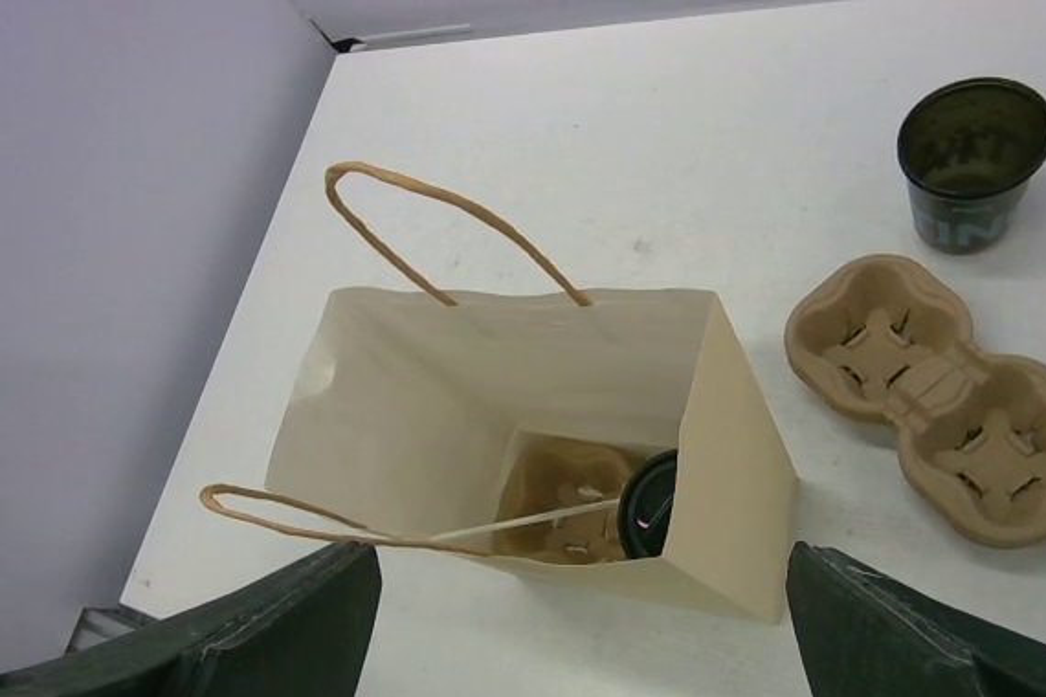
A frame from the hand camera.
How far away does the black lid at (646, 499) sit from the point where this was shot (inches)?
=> 17.1 inches from the camera.
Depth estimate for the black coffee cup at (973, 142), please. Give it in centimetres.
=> Estimated at 47.2 centimetres.
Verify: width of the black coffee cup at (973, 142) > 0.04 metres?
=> yes
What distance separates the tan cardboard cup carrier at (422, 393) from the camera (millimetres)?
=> Close to 435 millimetres.
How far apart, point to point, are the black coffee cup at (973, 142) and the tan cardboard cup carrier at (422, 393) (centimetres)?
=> About 39.3 centimetres.
